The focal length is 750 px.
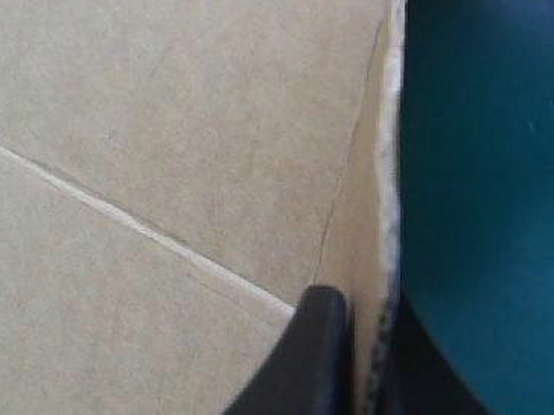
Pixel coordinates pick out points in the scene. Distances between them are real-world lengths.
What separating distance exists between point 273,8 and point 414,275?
74 mm

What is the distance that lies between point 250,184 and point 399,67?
5.3 centimetres

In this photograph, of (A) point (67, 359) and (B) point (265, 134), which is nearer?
(B) point (265, 134)

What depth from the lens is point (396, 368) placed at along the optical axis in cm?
9.3

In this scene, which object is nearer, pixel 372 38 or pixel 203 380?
pixel 372 38

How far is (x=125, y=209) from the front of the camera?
0.220 m

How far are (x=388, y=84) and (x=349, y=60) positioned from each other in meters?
0.012

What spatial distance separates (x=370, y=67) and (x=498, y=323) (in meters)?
0.068

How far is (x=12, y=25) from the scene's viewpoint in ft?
0.716

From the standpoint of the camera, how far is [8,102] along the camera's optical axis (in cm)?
22.7

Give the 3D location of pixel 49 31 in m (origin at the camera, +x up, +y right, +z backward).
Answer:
(0.049, -0.063, -0.213)

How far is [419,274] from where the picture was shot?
7.26 inches

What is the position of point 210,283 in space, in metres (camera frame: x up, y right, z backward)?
(-0.021, -0.018, -0.214)

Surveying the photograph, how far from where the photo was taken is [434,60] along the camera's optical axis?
0.547 feet

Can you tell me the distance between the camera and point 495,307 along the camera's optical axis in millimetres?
178

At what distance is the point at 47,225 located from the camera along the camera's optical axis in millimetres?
235

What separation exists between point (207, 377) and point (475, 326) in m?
0.082

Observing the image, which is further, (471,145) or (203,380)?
(203,380)

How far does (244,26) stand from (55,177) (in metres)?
0.079

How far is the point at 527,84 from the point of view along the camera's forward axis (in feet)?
0.522

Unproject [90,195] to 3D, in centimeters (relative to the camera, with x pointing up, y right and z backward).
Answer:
(0.4, -5.3, -22.4)
